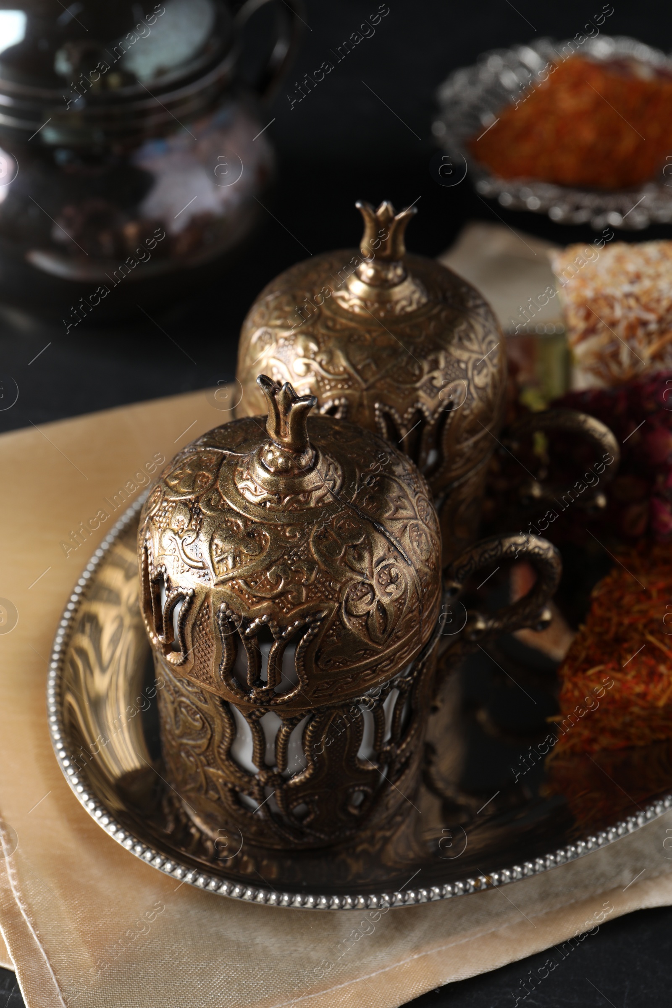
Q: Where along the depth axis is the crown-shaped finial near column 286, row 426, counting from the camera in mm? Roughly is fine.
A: 319 millimetres.
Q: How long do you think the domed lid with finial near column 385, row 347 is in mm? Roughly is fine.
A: 64 millimetres.
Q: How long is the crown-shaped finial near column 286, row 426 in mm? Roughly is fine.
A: 18 millimetres.
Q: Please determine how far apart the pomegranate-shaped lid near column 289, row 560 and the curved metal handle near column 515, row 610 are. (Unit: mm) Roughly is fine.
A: 78 millimetres.
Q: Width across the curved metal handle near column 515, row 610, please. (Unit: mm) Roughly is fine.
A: 26 millimetres.
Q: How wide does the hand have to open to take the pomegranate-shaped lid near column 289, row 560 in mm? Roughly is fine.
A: 66 millimetres.
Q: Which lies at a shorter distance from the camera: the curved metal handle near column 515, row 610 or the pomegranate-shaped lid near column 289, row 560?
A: The pomegranate-shaped lid.
